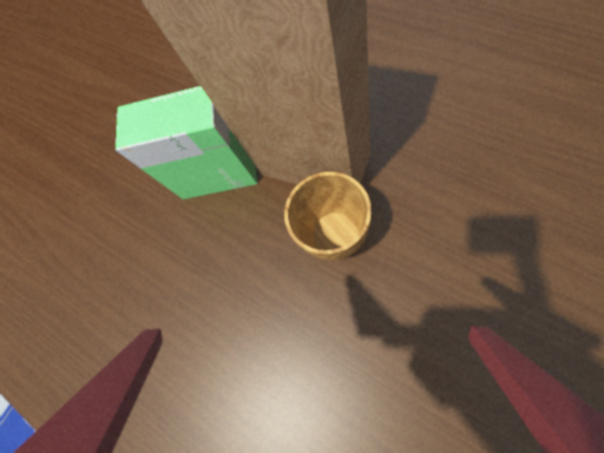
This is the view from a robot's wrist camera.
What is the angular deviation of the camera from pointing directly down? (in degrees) 21°
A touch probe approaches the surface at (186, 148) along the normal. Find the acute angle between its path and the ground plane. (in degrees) 0°
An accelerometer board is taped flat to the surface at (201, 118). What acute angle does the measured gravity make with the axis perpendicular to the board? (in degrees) 0°
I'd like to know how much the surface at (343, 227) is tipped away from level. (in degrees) 0°
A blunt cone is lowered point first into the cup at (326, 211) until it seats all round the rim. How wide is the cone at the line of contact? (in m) 0.053 meters
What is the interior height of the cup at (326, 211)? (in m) 0.055 meters
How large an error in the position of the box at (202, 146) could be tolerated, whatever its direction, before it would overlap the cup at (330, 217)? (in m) 0.059 meters
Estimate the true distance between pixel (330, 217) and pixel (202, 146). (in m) 0.113 meters
